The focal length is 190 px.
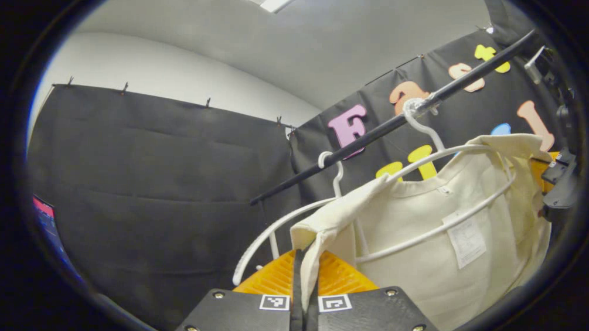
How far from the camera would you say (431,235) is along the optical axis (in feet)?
0.592

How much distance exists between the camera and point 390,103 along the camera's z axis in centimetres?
93.1

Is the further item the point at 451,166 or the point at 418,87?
the point at 418,87

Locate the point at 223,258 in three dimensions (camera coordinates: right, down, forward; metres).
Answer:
(-0.346, 0.517, 0.761)

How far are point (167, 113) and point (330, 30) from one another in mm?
1835

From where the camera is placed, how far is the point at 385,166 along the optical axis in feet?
2.957

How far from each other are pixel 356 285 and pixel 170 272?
2.926 feet

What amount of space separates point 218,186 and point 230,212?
0.173m

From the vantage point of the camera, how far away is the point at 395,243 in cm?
19.5

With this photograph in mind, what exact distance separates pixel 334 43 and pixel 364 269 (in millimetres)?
2278

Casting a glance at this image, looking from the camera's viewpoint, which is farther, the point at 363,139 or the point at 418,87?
the point at 418,87

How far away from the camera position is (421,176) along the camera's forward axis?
0.710 m

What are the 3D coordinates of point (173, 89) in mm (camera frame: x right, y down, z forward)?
(-964, -648, 1131)

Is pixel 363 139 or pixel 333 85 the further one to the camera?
pixel 333 85

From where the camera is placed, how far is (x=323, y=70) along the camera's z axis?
204.4cm

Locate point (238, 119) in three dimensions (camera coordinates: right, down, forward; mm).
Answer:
(-419, -378, 1303)

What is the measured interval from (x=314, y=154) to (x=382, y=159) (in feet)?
1.658

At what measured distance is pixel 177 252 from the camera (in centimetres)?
64.1

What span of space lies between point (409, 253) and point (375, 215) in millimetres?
78

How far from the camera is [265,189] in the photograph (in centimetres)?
112.3

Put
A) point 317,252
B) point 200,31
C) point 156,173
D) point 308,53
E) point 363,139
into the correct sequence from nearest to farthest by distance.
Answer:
1. point 317,252
2. point 363,139
3. point 156,173
4. point 200,31
5. point 308,53

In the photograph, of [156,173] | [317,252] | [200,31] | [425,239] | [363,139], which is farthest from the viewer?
[200,31]

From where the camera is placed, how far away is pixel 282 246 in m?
0.969
